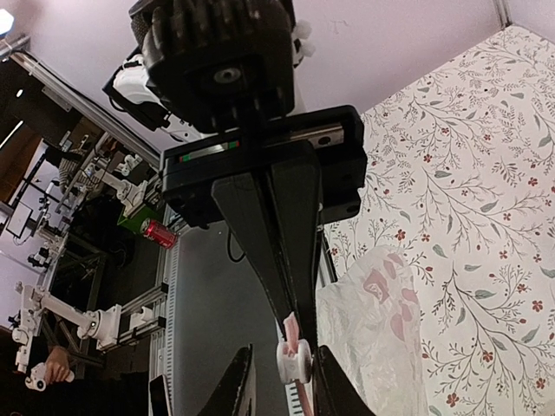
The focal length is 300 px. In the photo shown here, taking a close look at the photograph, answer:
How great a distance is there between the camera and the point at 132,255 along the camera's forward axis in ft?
10.108

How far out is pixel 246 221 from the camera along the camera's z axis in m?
0.116

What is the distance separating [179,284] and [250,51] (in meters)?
0.829

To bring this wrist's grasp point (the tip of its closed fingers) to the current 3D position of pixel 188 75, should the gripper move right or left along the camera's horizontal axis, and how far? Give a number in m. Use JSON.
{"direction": "left", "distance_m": 0.024}

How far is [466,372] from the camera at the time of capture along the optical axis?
295 mm

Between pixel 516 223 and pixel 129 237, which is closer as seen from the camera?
pixel 516 223

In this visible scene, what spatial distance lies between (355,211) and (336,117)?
0.199 ft

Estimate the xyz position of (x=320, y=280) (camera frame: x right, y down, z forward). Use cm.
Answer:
(7.6, 13.4, 52.7)

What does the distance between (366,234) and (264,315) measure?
25.1 centimetres

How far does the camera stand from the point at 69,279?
114.89 inches

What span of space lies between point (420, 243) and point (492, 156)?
209mm

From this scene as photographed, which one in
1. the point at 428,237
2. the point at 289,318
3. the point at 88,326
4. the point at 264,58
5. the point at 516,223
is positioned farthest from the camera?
the point at 88,326

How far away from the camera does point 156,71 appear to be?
0.061 metres

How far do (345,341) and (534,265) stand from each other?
12.27 inches

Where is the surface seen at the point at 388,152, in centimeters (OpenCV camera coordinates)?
(22.6, -11.2, 57.8)

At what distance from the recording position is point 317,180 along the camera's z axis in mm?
120

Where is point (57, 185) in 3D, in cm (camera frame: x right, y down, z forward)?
(-274.7, -26.2, 296.7)

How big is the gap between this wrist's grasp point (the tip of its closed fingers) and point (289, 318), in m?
0.017

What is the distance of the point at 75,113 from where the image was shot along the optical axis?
0.705 metres

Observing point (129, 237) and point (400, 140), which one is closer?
point (400, 140)

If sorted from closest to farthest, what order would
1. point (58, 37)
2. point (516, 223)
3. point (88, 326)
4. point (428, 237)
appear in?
point (516, 223) → point (428, 237) → point (58, 37) → point (88, 326)

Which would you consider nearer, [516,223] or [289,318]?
[289,318]

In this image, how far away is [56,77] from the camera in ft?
1.812

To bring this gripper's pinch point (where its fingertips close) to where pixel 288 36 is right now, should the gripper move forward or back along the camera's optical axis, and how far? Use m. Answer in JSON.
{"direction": "back", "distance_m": 0.032}

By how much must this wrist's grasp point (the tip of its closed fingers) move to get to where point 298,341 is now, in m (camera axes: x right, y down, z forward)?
(0.006, -0.004, 0.006)

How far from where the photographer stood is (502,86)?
460 mm

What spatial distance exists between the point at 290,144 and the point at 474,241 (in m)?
0.396
